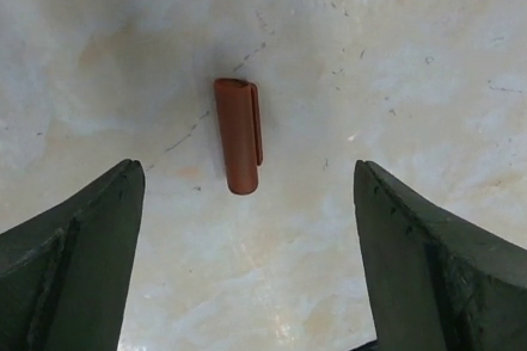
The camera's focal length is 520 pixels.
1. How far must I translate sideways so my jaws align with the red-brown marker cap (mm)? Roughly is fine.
left by 3
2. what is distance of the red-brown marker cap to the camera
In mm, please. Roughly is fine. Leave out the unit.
170
